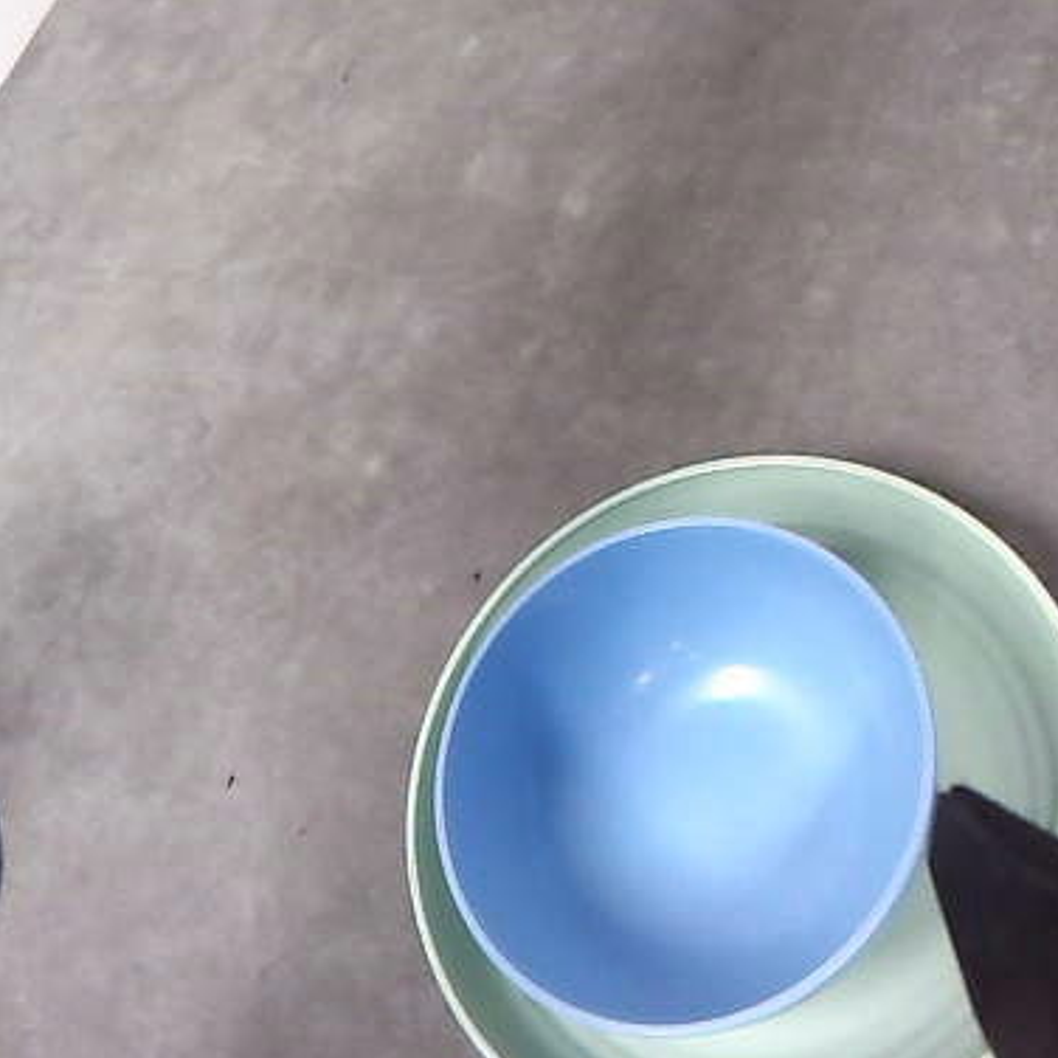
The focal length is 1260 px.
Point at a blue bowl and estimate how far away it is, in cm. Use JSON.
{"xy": [687, 761], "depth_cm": 38.2}
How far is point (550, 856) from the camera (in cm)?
37.1
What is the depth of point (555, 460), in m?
0.464
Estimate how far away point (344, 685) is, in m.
0.466
